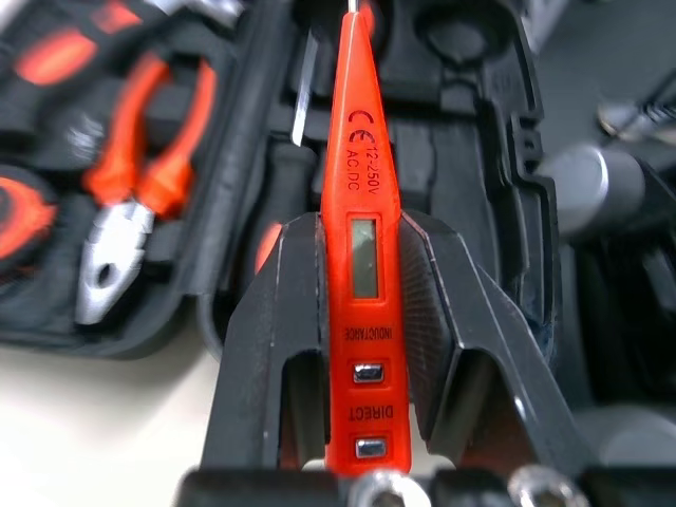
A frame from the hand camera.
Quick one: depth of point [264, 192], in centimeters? ~18.7 cm
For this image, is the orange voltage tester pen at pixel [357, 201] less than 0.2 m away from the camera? yes
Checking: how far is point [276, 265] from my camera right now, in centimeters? ~7.1 cm
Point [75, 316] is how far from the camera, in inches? ~6.8 in
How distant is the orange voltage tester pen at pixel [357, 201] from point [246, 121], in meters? ~0.131 m
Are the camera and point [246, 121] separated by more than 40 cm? no
